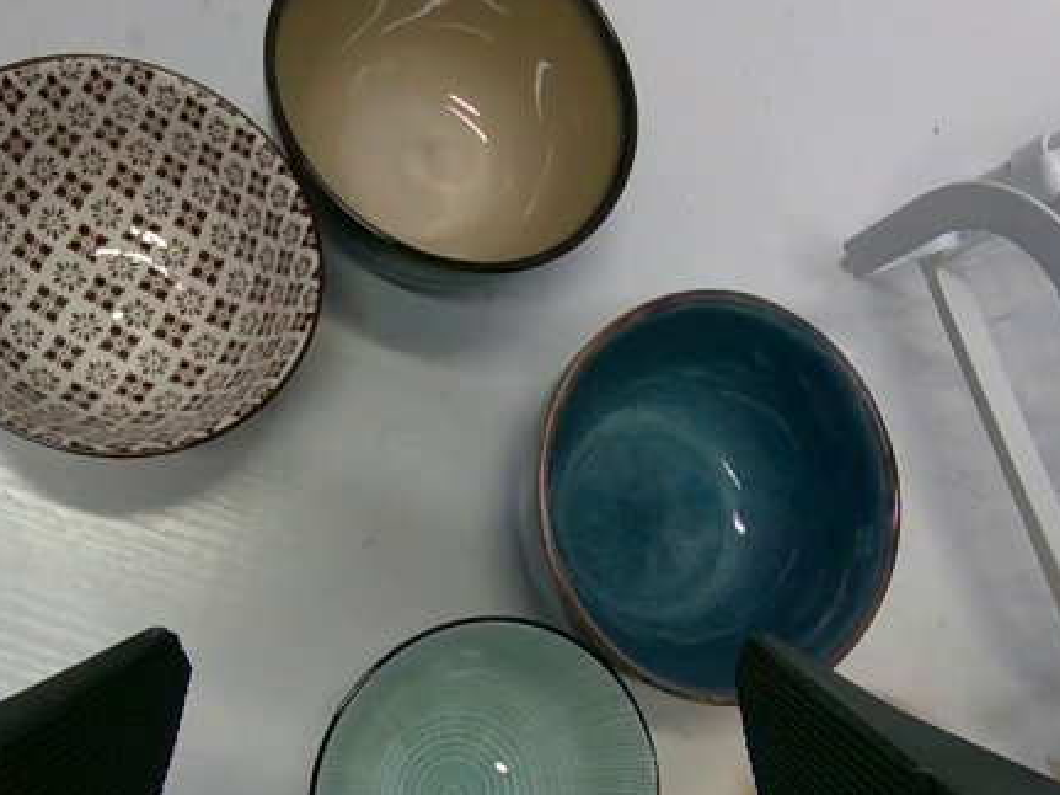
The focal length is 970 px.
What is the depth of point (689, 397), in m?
0.375
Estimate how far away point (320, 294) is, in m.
0.284
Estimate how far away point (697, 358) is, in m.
0.359
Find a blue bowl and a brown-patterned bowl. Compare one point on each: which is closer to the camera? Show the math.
Blue bowl: pixel (714, 468), depth ≈ 38.6 cm
Brown-patterned bowl: pixel (102, 264), depth ≈ 31.2 cm
Depths: 31.2 < 38.6
Closer: brown-patterned bowl
